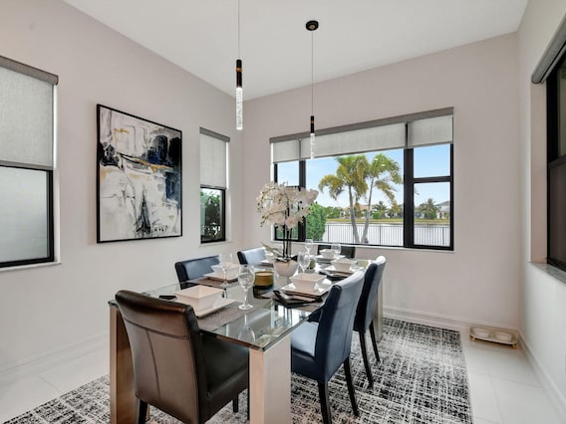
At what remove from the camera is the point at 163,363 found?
1.24m

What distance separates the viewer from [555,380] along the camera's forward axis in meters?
2.06

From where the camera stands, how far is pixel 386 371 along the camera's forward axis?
238cm

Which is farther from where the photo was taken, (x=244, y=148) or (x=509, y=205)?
(x=244, y=148)

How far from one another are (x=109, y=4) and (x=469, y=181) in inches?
151

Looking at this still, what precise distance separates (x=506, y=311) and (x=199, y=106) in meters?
4.20

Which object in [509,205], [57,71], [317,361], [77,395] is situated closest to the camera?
[317,361]

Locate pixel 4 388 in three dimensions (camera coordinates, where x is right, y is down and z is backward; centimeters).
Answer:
(-197, 125, -200)

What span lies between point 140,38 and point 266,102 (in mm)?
1948

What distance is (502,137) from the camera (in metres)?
3.08

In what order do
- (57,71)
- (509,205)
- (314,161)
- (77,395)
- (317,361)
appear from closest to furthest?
(317,361)
(77,395)
(57,71)
(509,205)
(314,161)

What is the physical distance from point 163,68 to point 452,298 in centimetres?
414

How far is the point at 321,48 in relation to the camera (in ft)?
10.6

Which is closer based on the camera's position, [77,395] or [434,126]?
[77,395]

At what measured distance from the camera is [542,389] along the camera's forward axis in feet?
7.19

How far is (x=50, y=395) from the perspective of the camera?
195 cm

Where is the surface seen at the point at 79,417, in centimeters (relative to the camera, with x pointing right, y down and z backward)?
(-124, 125, -175)

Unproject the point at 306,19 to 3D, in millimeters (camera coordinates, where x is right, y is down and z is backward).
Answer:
(212, -1792, -2756)

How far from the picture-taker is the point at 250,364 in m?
1.20

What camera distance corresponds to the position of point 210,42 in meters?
3.09

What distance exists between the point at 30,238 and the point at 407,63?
4158mm

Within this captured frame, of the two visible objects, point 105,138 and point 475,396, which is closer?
point 475,396

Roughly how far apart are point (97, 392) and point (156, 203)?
1.82 meters
